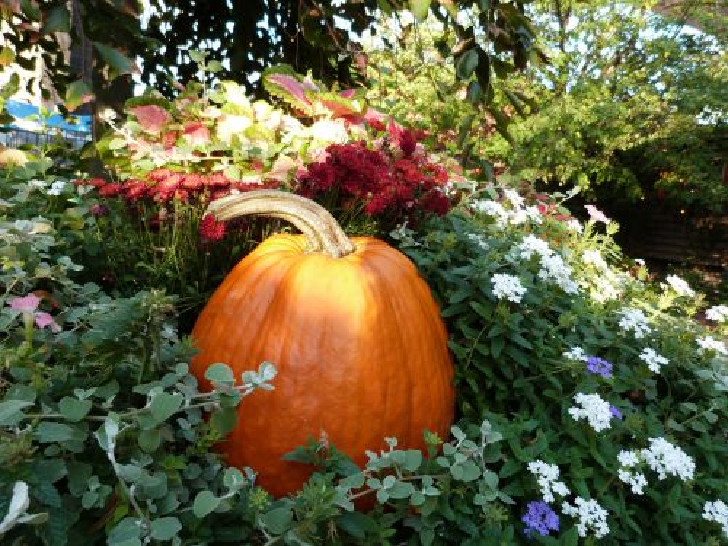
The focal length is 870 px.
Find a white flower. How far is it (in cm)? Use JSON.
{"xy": [669, 460], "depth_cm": 97.5}
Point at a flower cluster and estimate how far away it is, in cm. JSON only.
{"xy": [379, 181], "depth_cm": 112.7}
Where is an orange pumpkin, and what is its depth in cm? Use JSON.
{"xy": [323, 342], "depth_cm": 94.6}
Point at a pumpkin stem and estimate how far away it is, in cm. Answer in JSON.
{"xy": [290, 213], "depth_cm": 101.2}
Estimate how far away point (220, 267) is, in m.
1.156
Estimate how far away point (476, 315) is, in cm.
106.3
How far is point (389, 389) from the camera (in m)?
0.965
